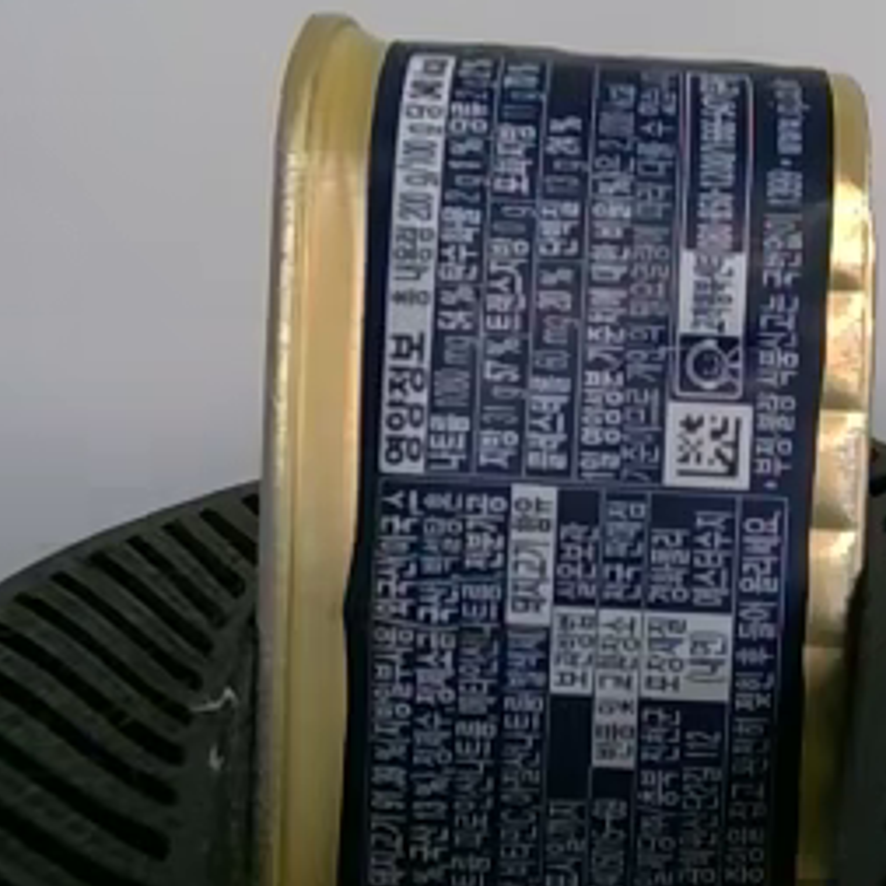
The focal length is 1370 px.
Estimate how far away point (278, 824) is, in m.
0.103
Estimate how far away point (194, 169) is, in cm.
34.1
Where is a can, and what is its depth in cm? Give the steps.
Location: (569, 432)
Opposite edges: (264, 548), (855, 571)
Size in the image = sqrt((855 - 264)**2 + (571 - 548)**2) = 591 px
Real size ~ 4.5 cm
Depth = focal length * real size / size in the image = 1370 * 4.5 / 591 = 10.4 cm
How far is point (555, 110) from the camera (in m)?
0.104
